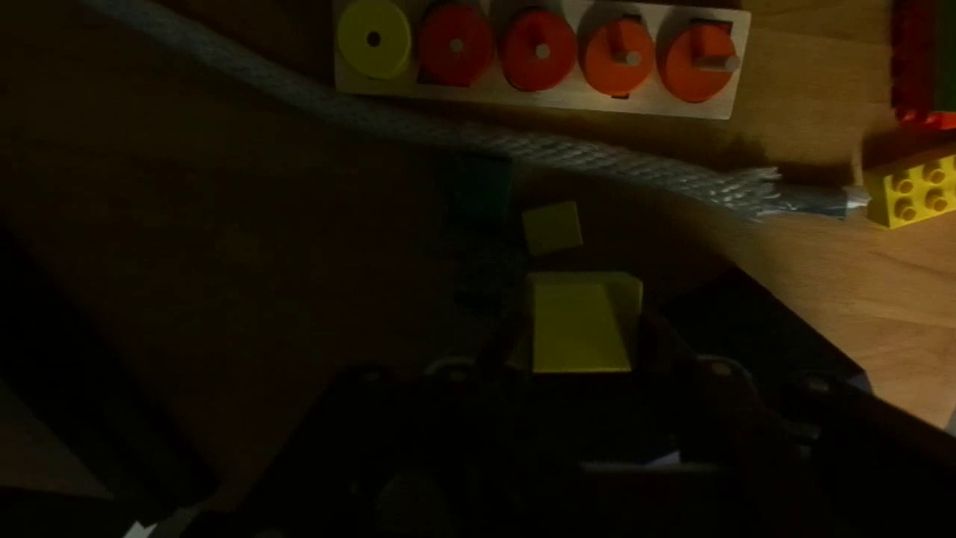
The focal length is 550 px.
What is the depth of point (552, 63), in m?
0.270
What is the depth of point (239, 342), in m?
0.366
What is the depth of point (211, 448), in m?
0.398
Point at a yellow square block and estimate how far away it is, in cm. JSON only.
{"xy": [581, 326], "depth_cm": 15.8}
